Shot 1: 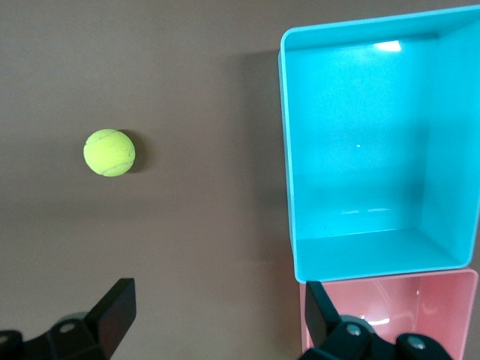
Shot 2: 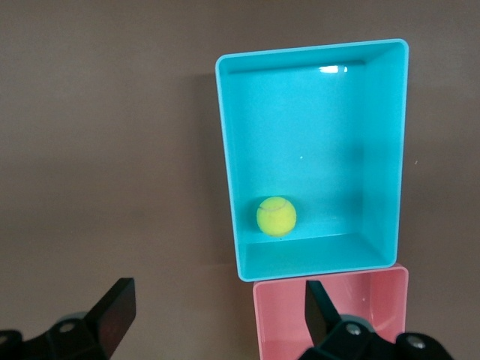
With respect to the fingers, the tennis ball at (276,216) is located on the right.
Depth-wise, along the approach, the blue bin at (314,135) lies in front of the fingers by 13 inches.
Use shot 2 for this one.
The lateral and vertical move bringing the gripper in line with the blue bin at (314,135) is 5 inches to the right and 4 inches up.
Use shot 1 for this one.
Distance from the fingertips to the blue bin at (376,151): 15 inches.
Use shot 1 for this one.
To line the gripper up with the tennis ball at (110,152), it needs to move 7 inches to the left.
